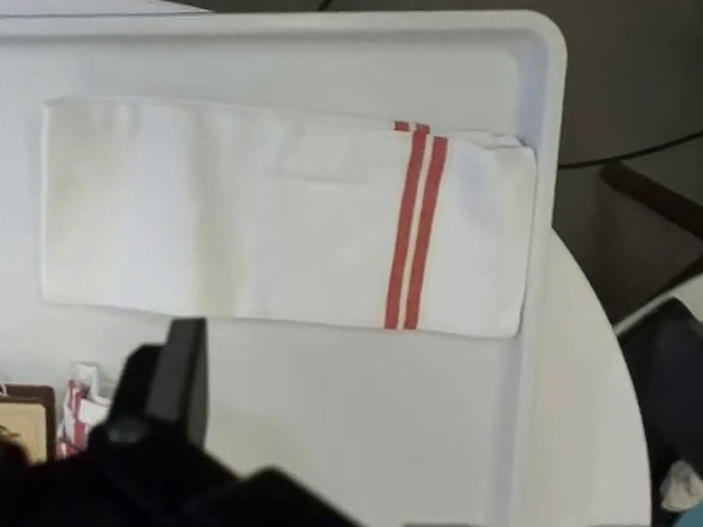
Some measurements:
Width-wise, the towel comes in at 14.9 centimetres.
End to end, the towel spans about 33.2 centimetres.
